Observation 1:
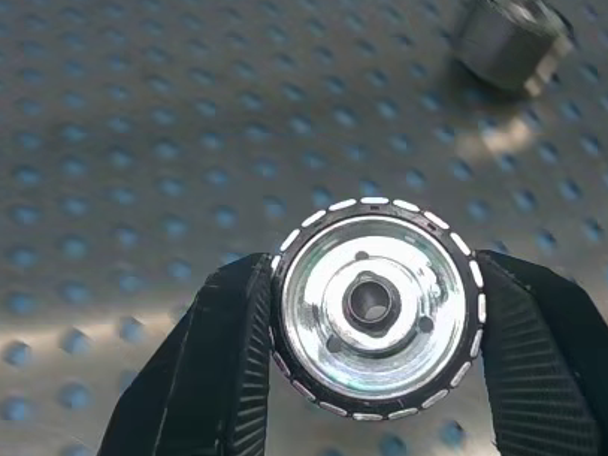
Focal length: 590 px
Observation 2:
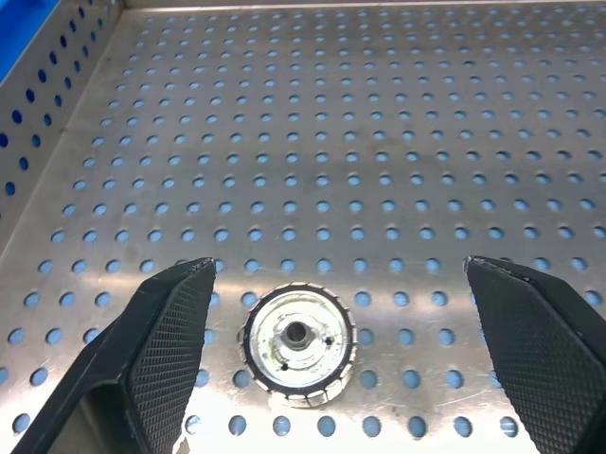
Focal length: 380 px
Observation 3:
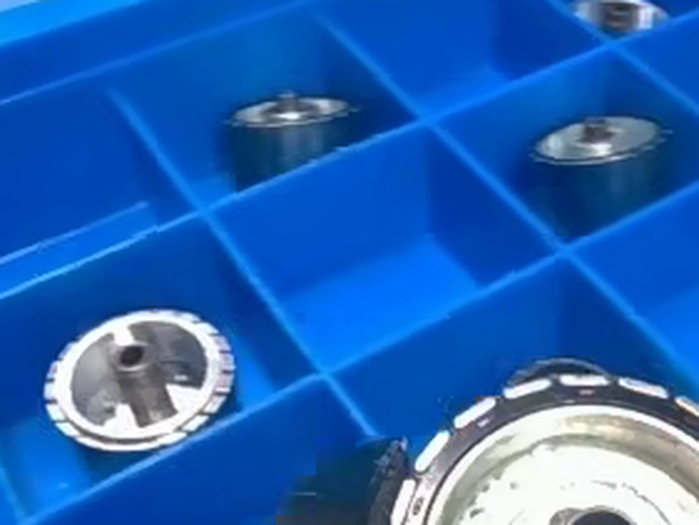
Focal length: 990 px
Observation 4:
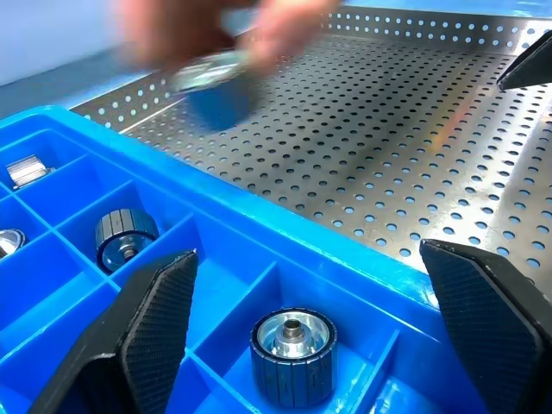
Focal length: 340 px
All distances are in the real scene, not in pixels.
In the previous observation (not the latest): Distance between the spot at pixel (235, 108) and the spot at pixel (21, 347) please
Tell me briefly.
Best guess: 7.8 cm.
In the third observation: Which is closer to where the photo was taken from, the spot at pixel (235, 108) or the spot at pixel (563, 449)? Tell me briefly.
The spot at pixel (563, 449), it seems.
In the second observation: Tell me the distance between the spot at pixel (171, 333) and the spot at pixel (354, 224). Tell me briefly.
Just about 15.7 cm.
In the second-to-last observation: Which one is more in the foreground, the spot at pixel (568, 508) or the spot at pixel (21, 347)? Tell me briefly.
The spot at pixel (568, 508) is the nearer one.
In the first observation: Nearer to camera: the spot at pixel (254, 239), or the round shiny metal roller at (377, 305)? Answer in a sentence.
The round shiny metal roller at (377, 305) is the nearer one.
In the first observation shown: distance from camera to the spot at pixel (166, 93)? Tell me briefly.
23.1 cm or so.
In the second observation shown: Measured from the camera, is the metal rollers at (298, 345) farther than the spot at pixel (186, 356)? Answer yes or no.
Yes.
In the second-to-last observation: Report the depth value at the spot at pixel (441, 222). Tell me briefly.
Approximately 22.9 cm.
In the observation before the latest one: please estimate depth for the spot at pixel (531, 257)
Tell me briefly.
The camera is 20.3 cm from the spot at pixel (531, 257).
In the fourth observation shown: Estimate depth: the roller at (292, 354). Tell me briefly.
The camera is 13.1 cm from the roller at (292, 354).
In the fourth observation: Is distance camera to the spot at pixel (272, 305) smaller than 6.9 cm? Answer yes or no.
No.
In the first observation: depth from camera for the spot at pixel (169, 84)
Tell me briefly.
23.3 cm.
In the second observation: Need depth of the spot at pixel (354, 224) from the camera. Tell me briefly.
It's about 21.7 cm away.
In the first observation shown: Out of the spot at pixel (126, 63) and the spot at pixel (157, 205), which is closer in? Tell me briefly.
The spot at pixel (157, 205) is closest.
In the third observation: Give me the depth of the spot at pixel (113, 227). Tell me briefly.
Roughly 24.3 cm.
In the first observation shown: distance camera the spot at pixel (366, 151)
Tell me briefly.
21.5 cm, roughly.
